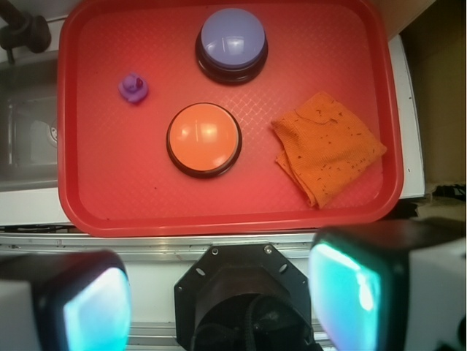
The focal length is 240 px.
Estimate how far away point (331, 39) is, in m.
0.296
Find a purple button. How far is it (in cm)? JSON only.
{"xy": [232, 44], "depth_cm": 26.0}
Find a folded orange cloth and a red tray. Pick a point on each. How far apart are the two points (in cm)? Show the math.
Folded orange cloth: pixel (329, 146), depth ≈ 26.6 cm
Red tray: pixel (110, 190), depth ≈ 28.4 cm
Difference across the image ≈ 25.8 cm
Depth difference = 28.4 - 26.6 = 1.8 cm
Distance = √(difference across the image² + depth difference²) = √(25.8² + 1.8²) = 25.9 cm
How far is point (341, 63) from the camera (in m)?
0.295
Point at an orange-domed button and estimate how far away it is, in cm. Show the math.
Position in the image: (203, 137)
Opposite edges: (203, 102), (203, 178)
Size in the image = 178 - 102 = 76 px
True size ≈ 8.3 cm
Depth = focal length × true size / size in the image = 240 × 8.3 / 76 = 26.2 cm
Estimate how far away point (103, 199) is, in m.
0.284
